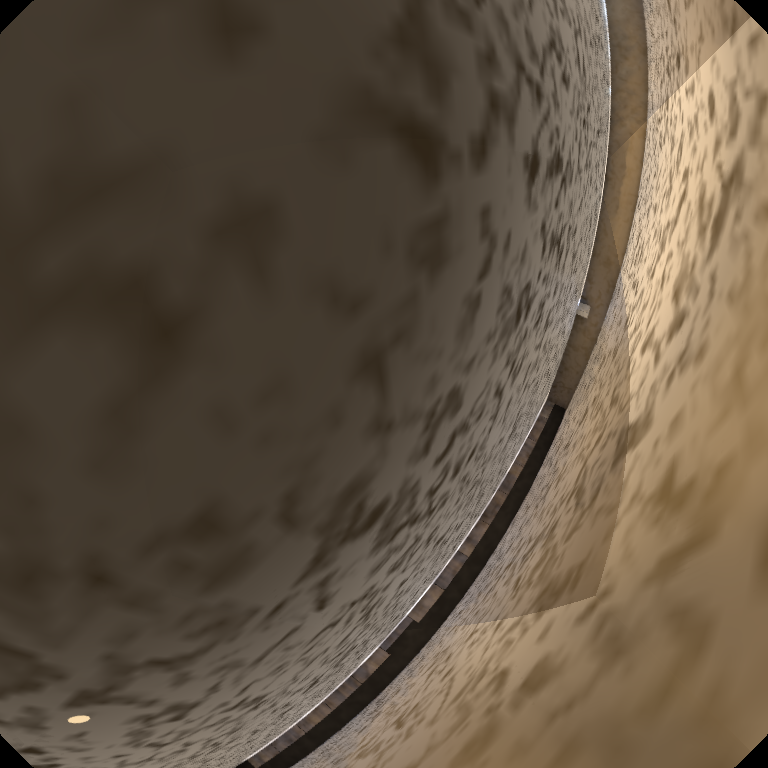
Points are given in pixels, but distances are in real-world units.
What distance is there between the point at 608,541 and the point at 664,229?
0.346m

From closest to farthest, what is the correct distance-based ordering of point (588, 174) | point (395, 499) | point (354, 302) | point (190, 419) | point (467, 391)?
point (190, 419) < point (354, 302) < point (395, 499) < point (467, 391) < point (588, 174)

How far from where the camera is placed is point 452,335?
14.3 cm

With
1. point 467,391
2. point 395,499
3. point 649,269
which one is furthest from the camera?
point 649,269

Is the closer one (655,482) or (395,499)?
(655,482)

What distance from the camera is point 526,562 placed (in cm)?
30.7

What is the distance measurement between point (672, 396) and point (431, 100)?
0.179 metres

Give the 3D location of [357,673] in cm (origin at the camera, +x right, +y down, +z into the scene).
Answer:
(-8.9, 97.5, 73.3)

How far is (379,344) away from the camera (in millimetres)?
100

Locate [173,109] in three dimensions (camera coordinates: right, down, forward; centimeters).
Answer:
(-3.3, -4.3, 2.7)

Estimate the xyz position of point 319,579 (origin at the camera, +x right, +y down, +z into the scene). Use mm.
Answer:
(-35, 105, 143)

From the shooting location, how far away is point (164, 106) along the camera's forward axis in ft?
0.084

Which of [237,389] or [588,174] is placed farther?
[588,174]

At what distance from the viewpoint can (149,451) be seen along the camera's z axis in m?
0.050

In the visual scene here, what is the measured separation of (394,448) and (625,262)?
0.986 meters

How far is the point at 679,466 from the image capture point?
0.084 m

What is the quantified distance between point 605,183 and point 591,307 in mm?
481

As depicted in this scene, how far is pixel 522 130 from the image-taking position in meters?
0.117

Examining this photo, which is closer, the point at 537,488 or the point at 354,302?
the point at 354,302

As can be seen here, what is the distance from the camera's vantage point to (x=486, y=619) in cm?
28.7

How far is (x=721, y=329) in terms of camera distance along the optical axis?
3.02 inches

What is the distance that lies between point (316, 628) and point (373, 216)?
25.6cm

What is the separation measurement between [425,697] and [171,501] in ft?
1.210
